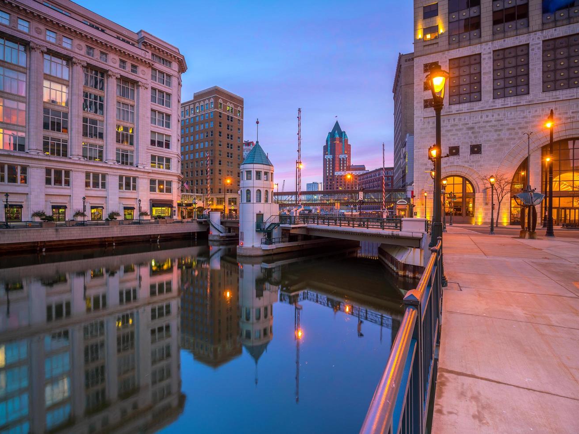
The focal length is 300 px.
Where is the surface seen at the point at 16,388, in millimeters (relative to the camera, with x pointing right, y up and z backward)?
(-9207, -5760, -9945)

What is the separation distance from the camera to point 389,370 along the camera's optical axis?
1787 mm

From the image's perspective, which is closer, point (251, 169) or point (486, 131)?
point (251, 169)

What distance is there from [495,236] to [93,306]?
31119 millimetres

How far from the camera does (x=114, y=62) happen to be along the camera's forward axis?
1998 inches

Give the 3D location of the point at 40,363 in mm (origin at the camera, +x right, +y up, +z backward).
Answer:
(-9748, -5752, -11594)

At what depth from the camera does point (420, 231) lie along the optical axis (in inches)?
930

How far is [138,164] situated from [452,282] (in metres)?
55.8

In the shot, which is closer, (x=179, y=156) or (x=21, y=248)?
(x=21, y=248)

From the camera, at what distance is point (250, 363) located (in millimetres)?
12649

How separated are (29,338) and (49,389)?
5163 mm

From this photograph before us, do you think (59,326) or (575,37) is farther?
(575,37)

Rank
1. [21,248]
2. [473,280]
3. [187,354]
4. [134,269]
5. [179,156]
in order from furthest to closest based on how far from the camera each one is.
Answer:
1. [179,156]
2. [21,248]
3. [134,269]
4. [187,354]
5. [473,280]

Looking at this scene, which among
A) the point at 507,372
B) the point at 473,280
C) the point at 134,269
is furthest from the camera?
the point at 134,269

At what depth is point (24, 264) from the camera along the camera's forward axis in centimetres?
2895

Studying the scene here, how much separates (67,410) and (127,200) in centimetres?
4838

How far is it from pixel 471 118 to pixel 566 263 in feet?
150

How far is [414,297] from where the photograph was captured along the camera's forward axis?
268 cm

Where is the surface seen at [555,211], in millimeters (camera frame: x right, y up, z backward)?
(41556, 937, -47515)

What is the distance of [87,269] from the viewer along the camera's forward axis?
28.4 meters

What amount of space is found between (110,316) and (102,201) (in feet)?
127

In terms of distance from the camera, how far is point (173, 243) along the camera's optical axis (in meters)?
49.6

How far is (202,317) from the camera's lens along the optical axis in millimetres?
17599
